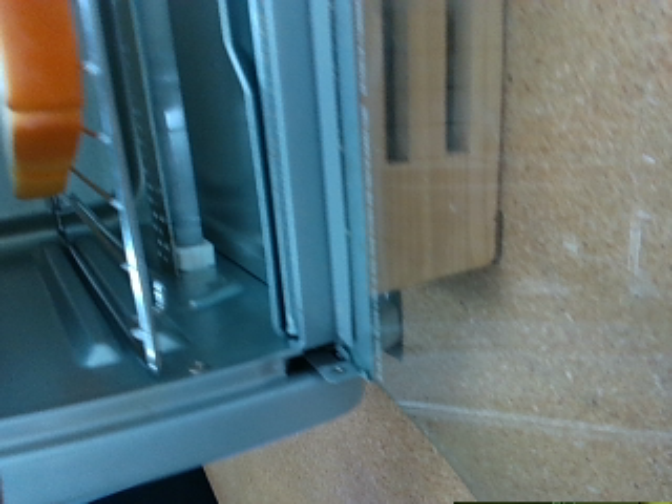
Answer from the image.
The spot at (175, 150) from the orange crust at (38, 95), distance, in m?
0.116 meters
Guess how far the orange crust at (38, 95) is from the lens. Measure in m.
0.176 meters
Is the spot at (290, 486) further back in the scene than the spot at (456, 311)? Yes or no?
Yes
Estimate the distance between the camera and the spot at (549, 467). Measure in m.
0.248 meters
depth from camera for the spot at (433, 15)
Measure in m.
0.202 meters
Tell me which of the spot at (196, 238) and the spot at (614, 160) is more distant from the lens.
The spot at (196, 238)
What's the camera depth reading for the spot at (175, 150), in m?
0.292 meters
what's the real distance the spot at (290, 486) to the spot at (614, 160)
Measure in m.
0.413 meters
